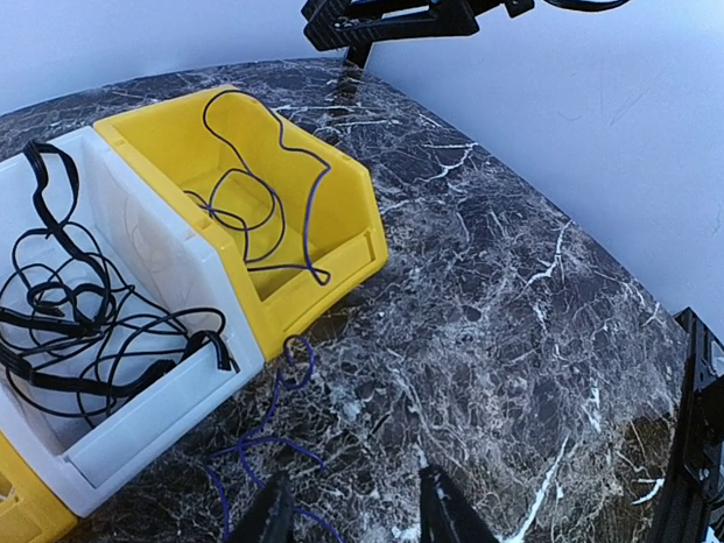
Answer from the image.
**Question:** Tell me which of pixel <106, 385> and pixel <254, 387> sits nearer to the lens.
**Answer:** Pixel <106, 385>.

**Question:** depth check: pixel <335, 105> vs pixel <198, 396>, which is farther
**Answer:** Pixel <335, 105>.

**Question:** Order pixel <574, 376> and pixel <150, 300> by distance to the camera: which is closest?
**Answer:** Pixel <150, 300>.

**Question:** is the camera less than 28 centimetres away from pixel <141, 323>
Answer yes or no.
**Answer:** Yes.

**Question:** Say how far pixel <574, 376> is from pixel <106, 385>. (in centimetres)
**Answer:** 33.2 centimetres.

